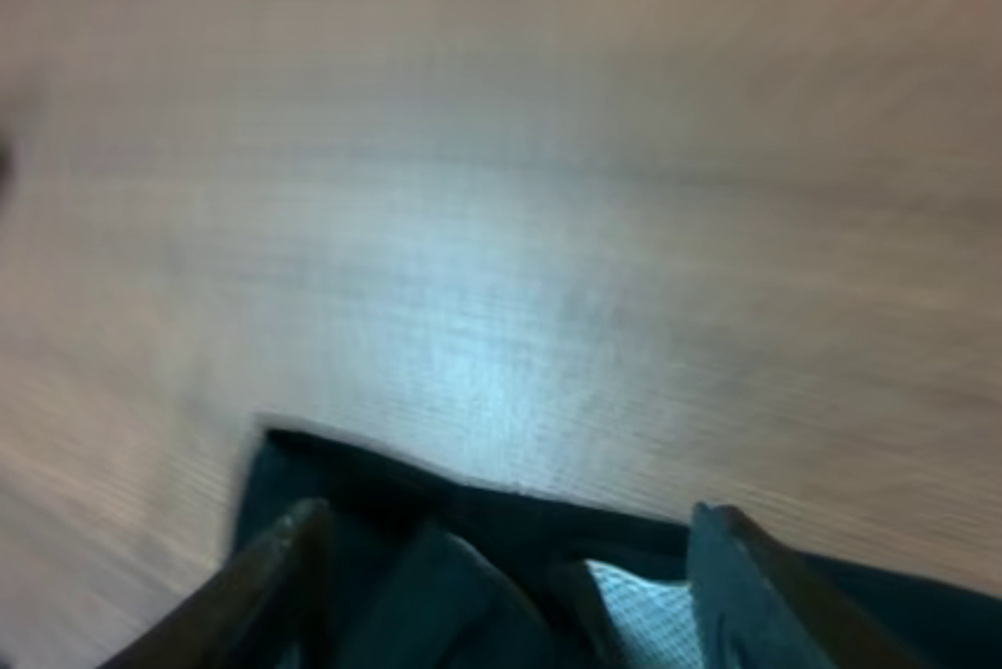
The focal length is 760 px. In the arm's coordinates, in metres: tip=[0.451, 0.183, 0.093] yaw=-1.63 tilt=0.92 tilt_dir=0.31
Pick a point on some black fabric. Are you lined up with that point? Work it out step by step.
Black fabric: at (989, 639)
Spot straight below the gripper: (713, 561)
Offset right in the image ≈ 0.054 m
Offset up in the image ≈ -0.015 m
Image right, in the arm's axes = (cos(yaw), sin(yaw)) = (cos(-1.63), sin(-1.63)) = (-0.059, -0.998)
Image up, in the arm's axes = (-sin(yaw), cos(yaw)) = (0.998, -0.059)
Move = offset right × image right + offset up × image up = 0.054 × (-0.059, -0.998) + (-0.015) × (0.998, -0.059) = (-0.018, -0.053) m
New position = tip + move = (0.451, 0.183) + (-0.018, -0.053) = (0.433, 0.130) m
Length of the move = √((-0.018)² + (-0.053)²) = 0.056 m
Lined up (within 0.02 m)? 0.056 ≥ 0.02, so no
